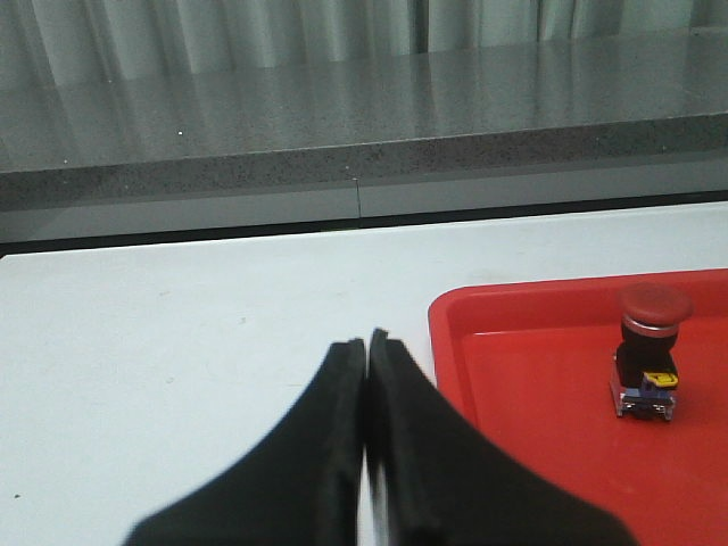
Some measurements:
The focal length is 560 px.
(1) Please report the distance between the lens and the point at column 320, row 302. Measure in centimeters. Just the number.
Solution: 49.4
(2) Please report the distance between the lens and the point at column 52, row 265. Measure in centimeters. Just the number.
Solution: 61.2
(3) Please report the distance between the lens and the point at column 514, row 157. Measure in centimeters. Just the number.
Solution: 58.0
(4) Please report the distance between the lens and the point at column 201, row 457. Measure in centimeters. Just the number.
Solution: 34.6
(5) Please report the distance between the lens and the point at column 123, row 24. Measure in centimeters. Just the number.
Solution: 108.5
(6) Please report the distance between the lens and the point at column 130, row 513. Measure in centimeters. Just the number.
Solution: 31.4
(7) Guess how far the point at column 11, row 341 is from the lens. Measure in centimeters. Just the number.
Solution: 48.3
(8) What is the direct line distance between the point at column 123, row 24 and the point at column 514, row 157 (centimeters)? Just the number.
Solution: 86.9
